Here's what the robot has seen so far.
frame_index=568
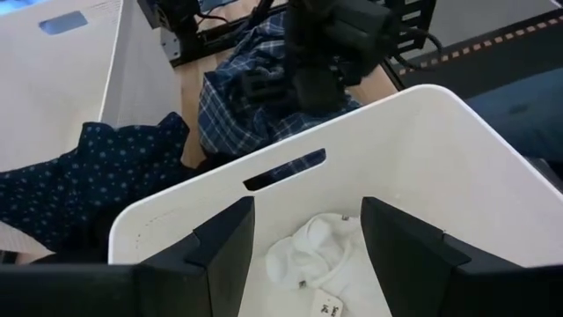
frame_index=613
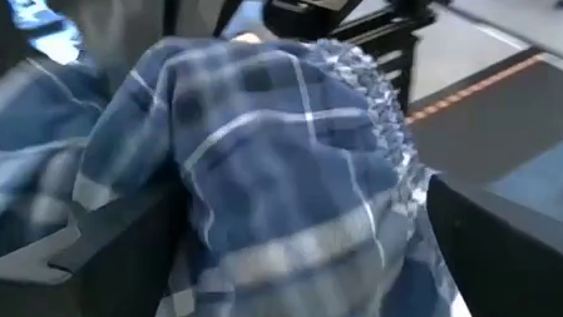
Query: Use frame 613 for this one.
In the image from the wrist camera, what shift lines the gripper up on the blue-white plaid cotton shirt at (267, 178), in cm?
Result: The gripper is lined up with the blue-white plaid cotton shirt at (267, 178) once it moves 1.1 centimeters left and 1.4 centimeters up.
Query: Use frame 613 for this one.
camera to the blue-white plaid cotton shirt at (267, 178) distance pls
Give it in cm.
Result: The blue-white plaid cotton shirt at (267, 178) is at a depth of 8.8 centimeters.
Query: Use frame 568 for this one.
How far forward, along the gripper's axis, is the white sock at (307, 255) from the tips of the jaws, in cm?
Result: The gripper's remaining advance to be level with the white sock at (307, 255) is 18.6 centimeters.
